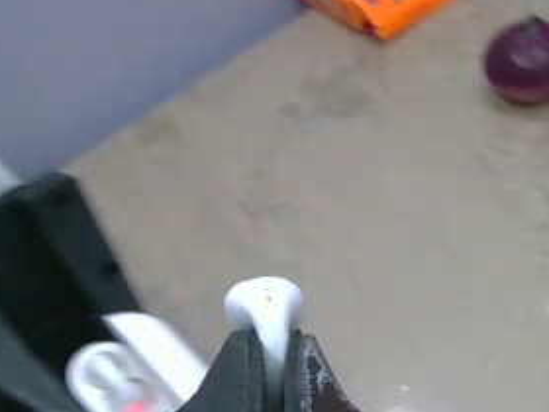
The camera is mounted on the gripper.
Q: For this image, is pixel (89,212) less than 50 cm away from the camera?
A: yes
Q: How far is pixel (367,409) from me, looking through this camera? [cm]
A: approx. 49.3 cm
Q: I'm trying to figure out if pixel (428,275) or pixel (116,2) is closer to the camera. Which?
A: pixel (428,275)
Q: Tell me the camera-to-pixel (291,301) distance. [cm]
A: approx. 14.5 cm
